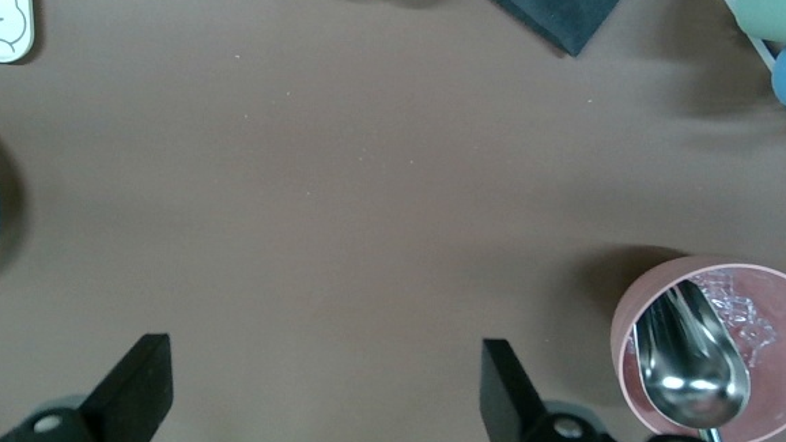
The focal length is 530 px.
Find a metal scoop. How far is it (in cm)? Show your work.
Location: (692, 367)
Edges: (650, 398), (734, 345)
Apparent size = √((734 − 650)² + (398 − 345)²) = 99 px
Real size ≈ 9.9 cm
Depth = focal length × real size / apparent size = 530 × 9.9 / 99 = 53.0 cm
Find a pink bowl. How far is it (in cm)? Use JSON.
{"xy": [771, 411], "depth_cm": 53.3}
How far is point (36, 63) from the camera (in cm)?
56.9
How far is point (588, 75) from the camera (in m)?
0.547
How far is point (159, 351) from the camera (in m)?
0.142
